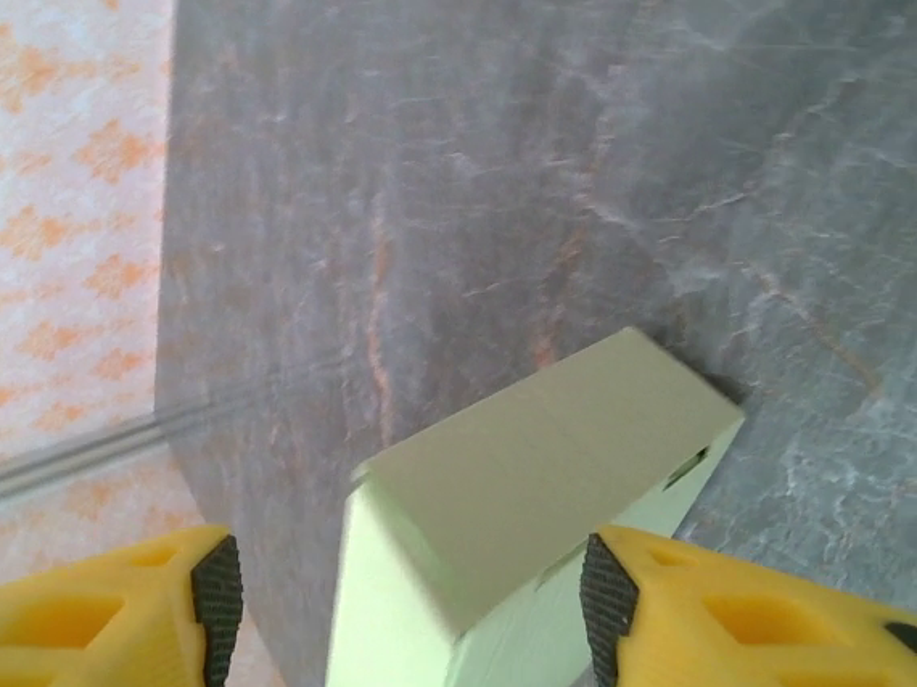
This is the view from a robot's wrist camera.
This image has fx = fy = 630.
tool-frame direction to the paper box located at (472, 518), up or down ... Down.
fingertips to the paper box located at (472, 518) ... 42 mm.
